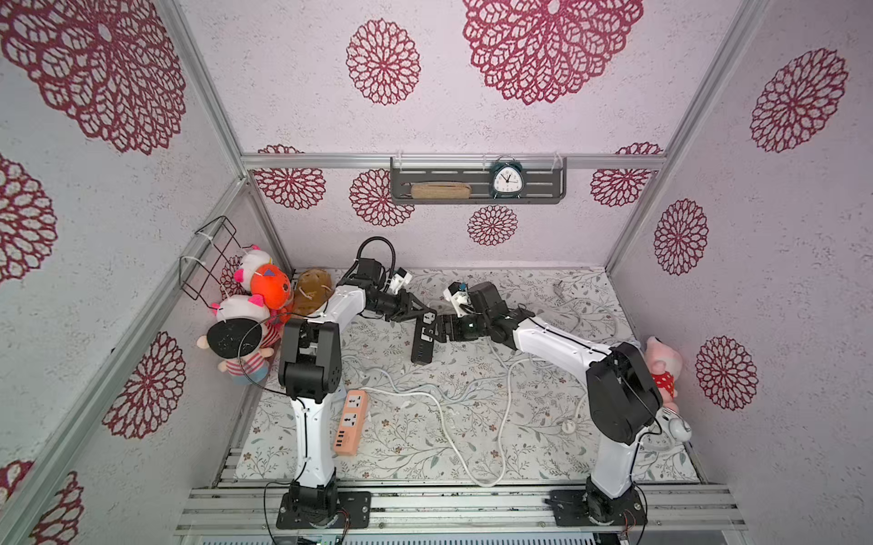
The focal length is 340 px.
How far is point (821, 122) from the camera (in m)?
0.594
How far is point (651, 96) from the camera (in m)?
0.842
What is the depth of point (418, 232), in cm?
116.4
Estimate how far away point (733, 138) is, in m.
0.768
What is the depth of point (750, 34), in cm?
71.9
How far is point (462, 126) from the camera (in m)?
0.890
